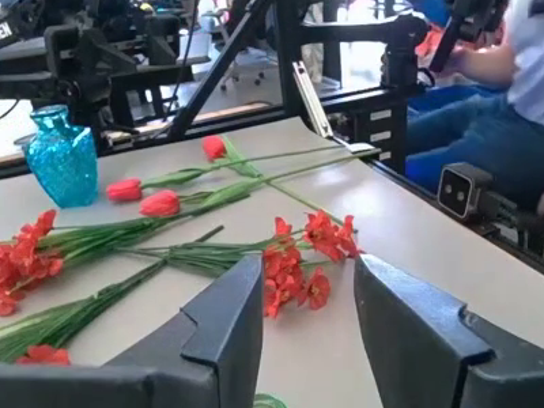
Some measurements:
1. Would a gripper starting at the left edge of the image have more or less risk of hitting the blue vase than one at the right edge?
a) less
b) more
b
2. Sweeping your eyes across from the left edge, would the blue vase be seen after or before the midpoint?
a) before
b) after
a
